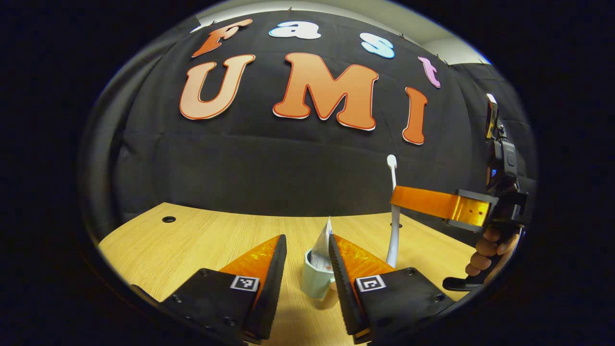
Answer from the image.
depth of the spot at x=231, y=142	455 millimeters
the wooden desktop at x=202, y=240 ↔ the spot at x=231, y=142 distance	356 millimeters
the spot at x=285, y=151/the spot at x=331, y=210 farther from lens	the spot at x=331, y=210
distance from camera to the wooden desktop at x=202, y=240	314 millimeters
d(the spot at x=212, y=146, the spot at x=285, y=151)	258 millimeters
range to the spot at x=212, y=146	445 millimeters
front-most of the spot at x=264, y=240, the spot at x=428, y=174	the spot at x=264, y=240
